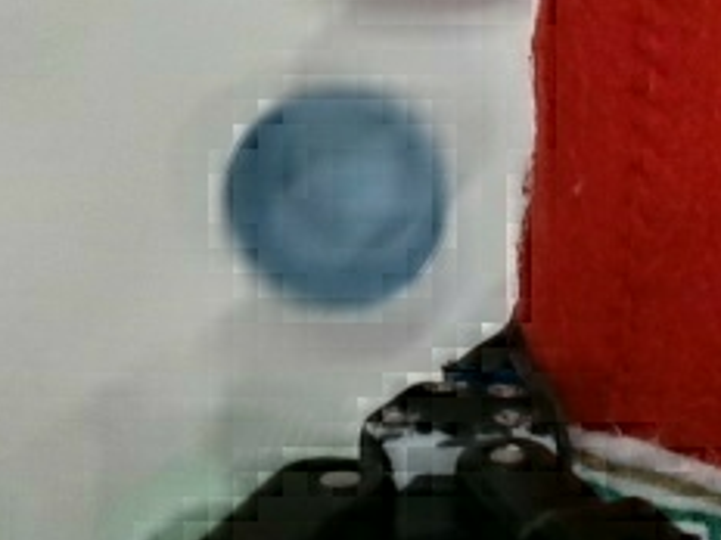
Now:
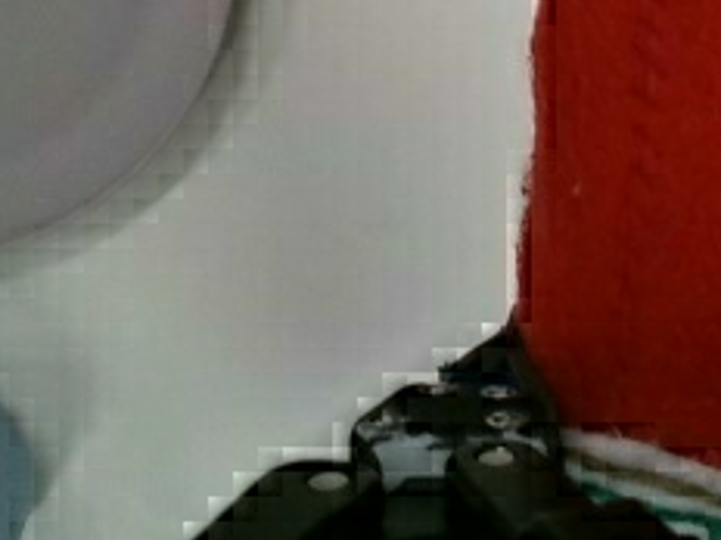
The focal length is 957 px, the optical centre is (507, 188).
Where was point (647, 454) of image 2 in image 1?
moved
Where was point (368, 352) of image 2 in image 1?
[40, 445]
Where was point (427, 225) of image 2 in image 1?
[96, 359]
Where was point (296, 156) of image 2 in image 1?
[11, 297]
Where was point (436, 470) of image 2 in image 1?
on the gripper
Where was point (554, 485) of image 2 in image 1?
on the gripper
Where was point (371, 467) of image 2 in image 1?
on the gripper
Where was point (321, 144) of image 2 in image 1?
[30, 290]
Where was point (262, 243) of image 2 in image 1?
out of view
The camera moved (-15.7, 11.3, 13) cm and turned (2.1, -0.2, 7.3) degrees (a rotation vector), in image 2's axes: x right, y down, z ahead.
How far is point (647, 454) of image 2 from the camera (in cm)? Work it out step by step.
Match in image 1: it moved, so can't triangulate
Depth by eye ~ 13.8 cm
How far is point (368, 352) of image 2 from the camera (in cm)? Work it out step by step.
Match in image 1: (40, 445)
Lens distortion: small
Corrected for the turn = (40, 445) rotated by (-2.1, 0.2, -7.3) degrees = (78, 540)
Disparity in x = 78 - 368 = -290 px
Pixels from centre = 78 - 507 = -429 px
Depth = (focal length * move right - pixels from centre * move ahead) / disparity = (957 * (-15.7) - (-429) * 13) / (-290) = (-15024.9 - (-5577)) / (-290) = -9447.9 / (-290) = 32.6 cm
